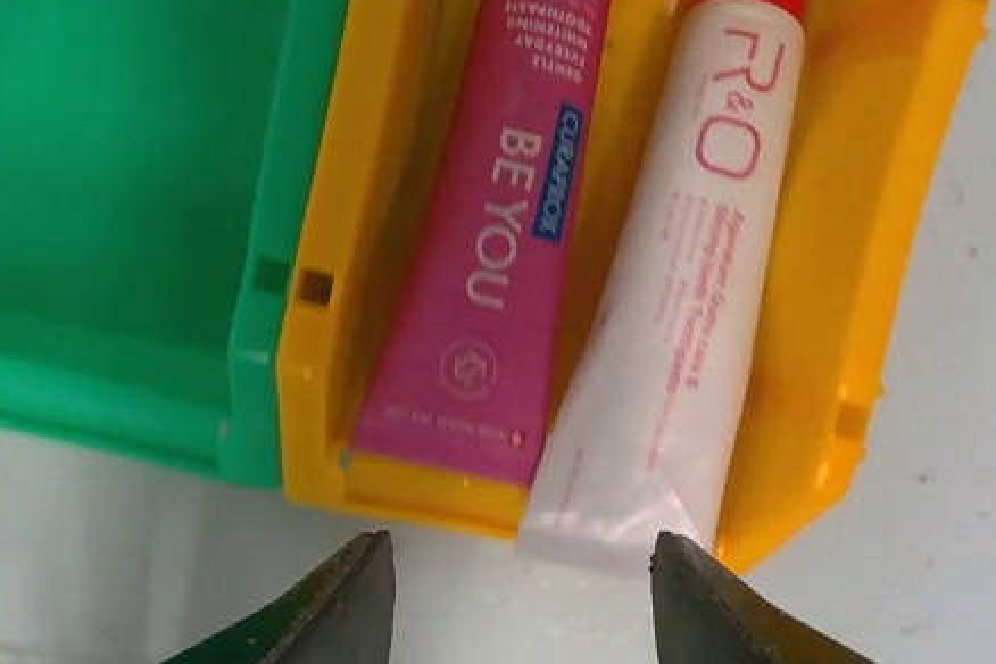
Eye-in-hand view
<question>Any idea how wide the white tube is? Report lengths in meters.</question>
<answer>The white tube: about 0.036 metres.</answer>
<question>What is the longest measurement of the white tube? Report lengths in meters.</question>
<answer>around 0.140 metres</answer>
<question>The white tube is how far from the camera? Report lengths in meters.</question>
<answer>The depth is 0.210 metres.</answer>
